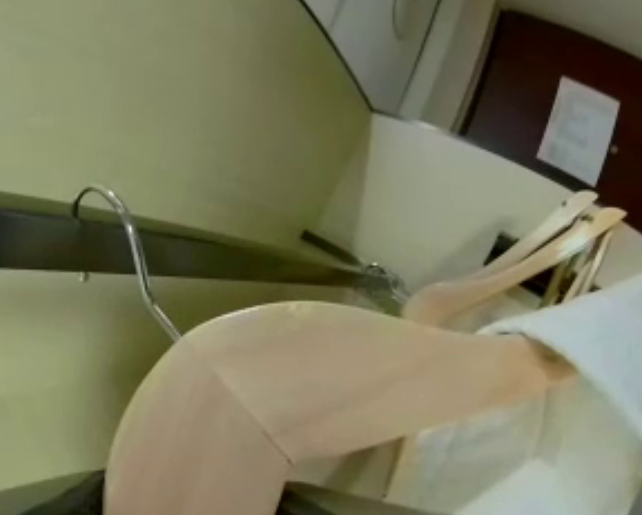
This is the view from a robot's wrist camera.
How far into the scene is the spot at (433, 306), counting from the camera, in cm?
40.6
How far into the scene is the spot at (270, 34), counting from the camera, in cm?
37.1
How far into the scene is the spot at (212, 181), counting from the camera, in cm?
39.2
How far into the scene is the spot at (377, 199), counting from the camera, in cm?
67.6
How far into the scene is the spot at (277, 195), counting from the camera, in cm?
52.8
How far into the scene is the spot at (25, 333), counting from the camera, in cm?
23.6
